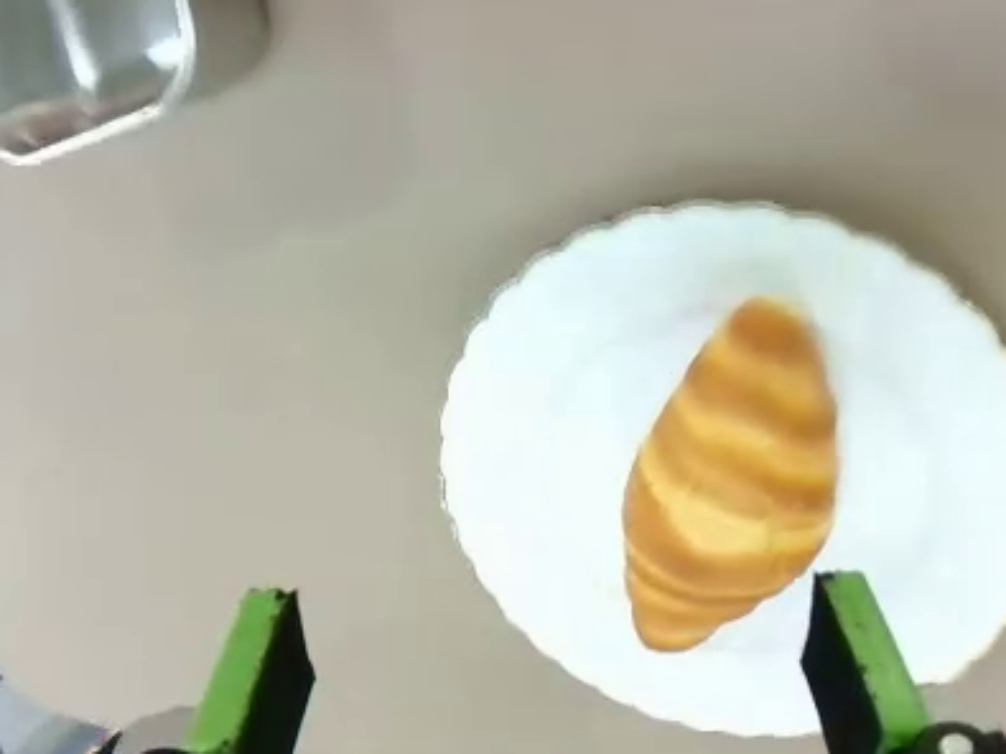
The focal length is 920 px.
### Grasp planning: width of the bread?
about 0.067 metres

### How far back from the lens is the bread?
about 0.273 metres

